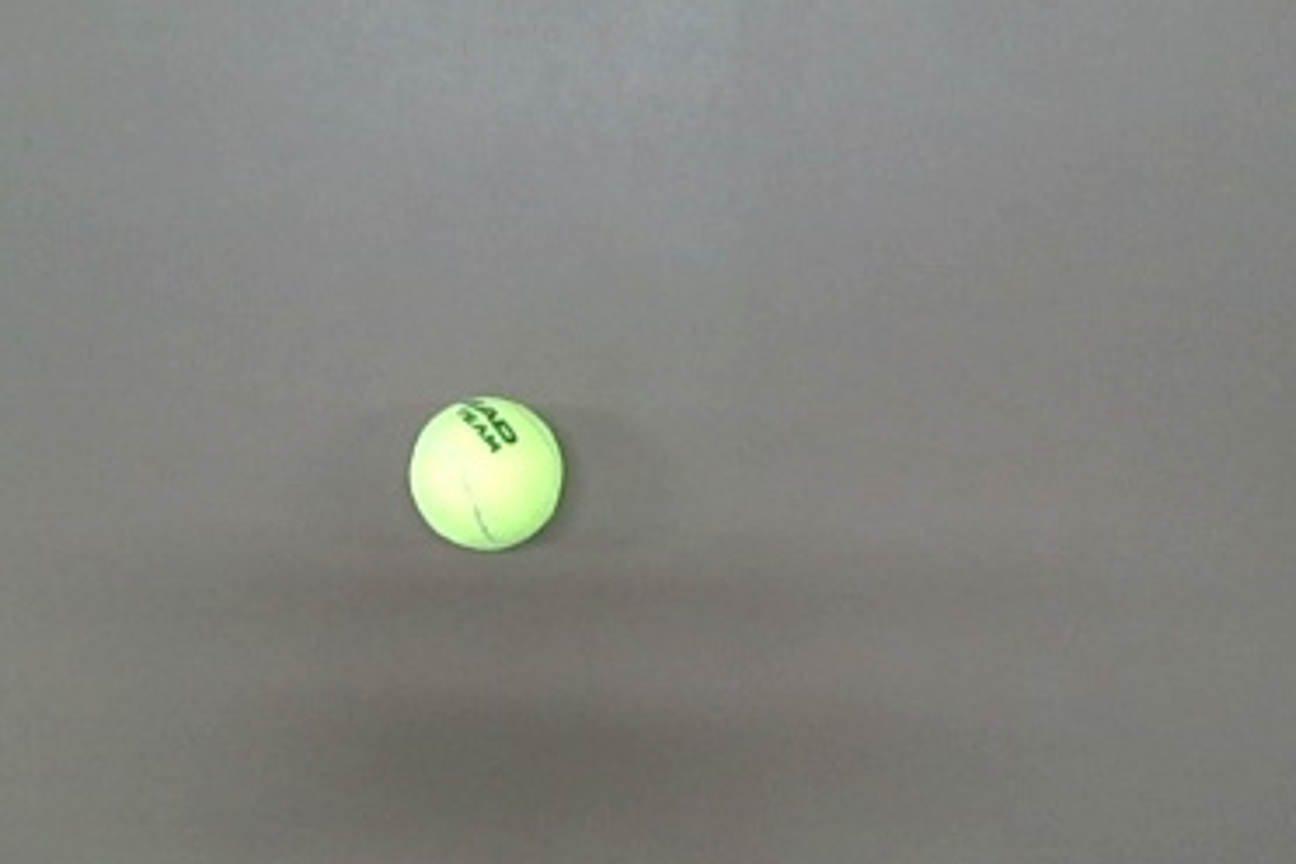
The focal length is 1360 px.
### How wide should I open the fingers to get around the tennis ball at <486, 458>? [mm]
63 mm

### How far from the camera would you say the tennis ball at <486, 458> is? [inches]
22.2 in

